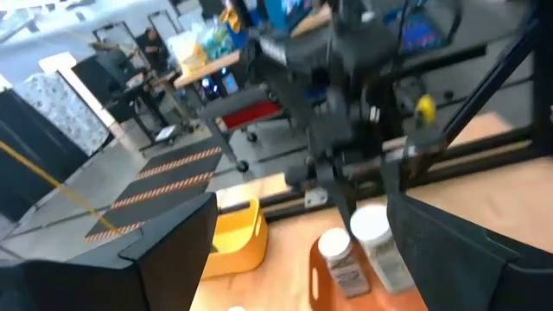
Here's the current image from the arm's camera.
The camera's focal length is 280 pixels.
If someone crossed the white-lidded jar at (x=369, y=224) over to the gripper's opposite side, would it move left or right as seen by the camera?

left

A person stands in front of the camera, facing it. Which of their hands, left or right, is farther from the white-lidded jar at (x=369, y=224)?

right

